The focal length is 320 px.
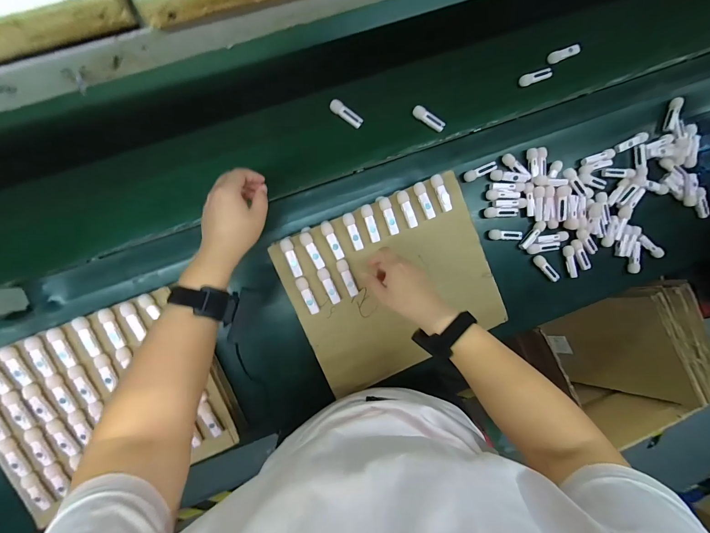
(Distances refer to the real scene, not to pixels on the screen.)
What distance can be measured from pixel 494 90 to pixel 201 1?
2.116 feet

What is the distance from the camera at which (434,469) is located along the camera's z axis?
0.859 feet

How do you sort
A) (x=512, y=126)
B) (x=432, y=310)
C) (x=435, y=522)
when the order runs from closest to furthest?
(x=435, y=522) < (x=432, y=310) < (x=512, y=126)

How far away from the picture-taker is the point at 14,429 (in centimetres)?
50.4

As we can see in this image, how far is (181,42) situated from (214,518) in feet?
1.040

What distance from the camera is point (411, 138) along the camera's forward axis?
608 millimetres

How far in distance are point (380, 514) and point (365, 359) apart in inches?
13.48

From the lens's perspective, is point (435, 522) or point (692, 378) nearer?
point (435, 522)

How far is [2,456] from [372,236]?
2.207 ft

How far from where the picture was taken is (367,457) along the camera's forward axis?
286mm

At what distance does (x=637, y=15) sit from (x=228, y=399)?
1093 mm

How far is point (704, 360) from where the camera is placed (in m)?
0.730

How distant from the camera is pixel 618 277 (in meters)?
0.673

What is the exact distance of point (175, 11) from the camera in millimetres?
140

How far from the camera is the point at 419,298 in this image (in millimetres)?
426

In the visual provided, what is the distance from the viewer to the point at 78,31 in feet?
0.437

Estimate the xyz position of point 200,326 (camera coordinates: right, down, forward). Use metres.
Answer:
(-0.171, 0.067, 0.352)

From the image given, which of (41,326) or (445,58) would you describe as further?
(445,58)

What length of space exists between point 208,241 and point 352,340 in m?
0.301

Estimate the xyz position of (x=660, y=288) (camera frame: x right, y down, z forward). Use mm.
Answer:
(701, 49, 728)

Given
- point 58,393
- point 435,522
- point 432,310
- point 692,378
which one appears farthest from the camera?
point 692,378

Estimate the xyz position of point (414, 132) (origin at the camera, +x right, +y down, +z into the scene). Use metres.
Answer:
(0.114, -0.257, 0.610)

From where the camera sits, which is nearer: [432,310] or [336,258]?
[432,310]
